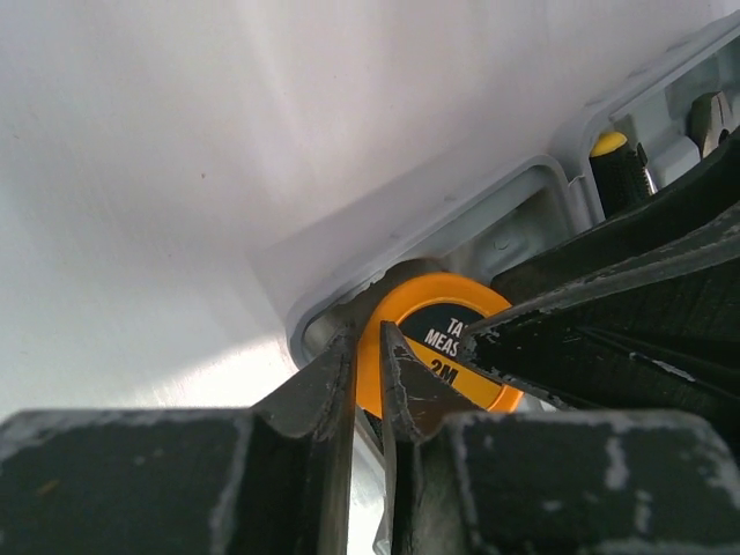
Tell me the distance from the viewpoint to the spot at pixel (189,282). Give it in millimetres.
Depth: 149 millimetres.
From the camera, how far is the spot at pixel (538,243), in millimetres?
Somewhere near 192 millimetres.
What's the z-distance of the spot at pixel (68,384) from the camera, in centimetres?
It's 14 centimetres away.
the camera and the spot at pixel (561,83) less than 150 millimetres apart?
no
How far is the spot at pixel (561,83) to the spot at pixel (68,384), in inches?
Estimated: 8 inches.
